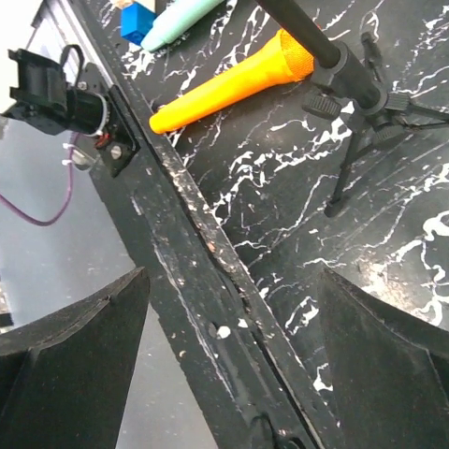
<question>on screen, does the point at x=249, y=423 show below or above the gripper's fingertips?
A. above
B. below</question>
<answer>B</answer>
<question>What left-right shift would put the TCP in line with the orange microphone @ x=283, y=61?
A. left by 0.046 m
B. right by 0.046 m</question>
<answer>B</answer>
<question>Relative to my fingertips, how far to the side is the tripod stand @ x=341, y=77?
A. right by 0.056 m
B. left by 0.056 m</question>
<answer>A</answer>
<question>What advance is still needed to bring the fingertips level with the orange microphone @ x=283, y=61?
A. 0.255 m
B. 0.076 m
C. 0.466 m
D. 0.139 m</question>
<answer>A</answer>
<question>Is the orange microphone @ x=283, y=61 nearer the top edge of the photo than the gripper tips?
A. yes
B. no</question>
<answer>A</answer>
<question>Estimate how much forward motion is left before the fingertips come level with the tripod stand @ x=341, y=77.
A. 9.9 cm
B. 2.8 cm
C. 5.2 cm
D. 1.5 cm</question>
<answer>A</answer>
